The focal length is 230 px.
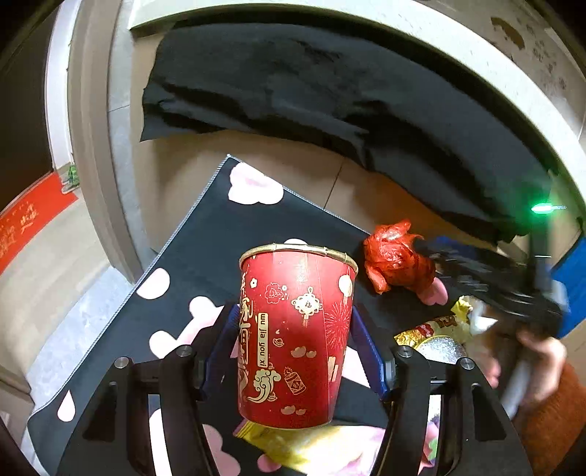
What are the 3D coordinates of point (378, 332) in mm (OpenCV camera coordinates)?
(35, 35, 85)

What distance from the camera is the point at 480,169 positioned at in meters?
0.177

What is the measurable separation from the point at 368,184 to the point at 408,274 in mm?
135

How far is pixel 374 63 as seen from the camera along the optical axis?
0.173 m

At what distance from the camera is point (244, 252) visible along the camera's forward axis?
260 mm

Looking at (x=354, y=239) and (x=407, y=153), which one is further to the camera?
(x=354, y=239)

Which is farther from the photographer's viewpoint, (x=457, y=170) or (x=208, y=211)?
(x=208, y=211)

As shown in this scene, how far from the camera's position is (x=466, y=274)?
0.133m

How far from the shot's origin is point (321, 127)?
23.5 cm

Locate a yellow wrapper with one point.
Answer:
(300,447)

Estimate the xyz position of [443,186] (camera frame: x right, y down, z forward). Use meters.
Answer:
(0.175, -0.072, 0.216)

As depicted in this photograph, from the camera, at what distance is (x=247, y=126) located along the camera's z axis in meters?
0.284

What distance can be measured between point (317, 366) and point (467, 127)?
27.0 centimetres

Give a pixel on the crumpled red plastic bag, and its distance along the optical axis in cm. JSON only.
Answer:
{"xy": [396, 260], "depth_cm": 23.9}

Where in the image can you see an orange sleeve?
[556, 415]

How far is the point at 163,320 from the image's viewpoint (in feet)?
0.593

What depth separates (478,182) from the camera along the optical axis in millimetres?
186

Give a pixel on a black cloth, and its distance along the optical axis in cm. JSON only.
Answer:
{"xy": [330, 103], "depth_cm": 21.9}

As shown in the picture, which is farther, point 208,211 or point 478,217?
point 208,211

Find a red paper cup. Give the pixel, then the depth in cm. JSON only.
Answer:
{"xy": [300, 366], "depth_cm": 7.7}

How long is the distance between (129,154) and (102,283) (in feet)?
1.625

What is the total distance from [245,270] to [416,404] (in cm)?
8.5
